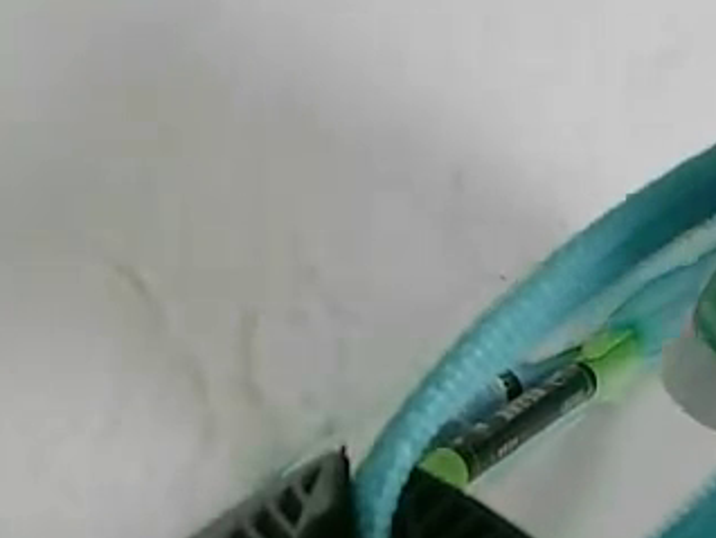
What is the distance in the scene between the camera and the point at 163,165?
33.0cm

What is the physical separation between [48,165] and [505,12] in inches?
6.19

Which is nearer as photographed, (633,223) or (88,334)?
(633,223)

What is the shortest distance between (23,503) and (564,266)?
0.764 ft

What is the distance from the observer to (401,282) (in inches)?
12.55

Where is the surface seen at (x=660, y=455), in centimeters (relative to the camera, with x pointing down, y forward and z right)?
(5.7, 30.5, 9.2)

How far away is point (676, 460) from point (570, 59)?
0.13 metres

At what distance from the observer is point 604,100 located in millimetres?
330

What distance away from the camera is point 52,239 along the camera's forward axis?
32.6 centimetres

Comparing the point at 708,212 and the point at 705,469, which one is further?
the point at 705,469

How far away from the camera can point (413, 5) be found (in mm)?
340

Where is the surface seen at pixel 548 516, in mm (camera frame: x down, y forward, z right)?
(74, 302, 57)

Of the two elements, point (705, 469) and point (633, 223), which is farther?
point (705, 469)

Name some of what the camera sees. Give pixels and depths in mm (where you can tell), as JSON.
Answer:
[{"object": "pen", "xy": [523, 410]}, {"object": "pouch", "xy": [593, 253], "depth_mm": 124}]

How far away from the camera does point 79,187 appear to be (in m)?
0.33

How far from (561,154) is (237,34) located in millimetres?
114

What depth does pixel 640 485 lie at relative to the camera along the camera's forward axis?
30.3 centimetres

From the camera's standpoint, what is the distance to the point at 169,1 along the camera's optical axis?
34.3 cm
